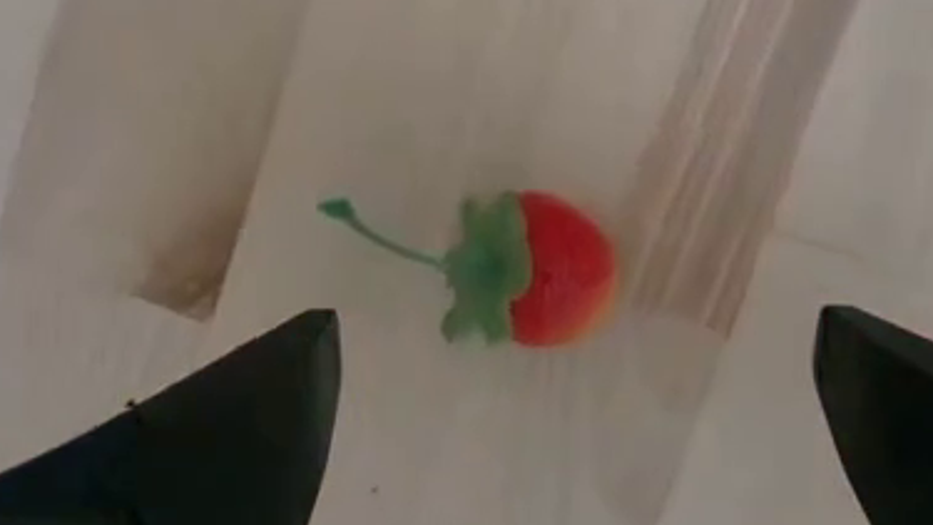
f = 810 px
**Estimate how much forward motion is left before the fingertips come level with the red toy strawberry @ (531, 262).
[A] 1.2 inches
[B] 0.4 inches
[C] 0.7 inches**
A

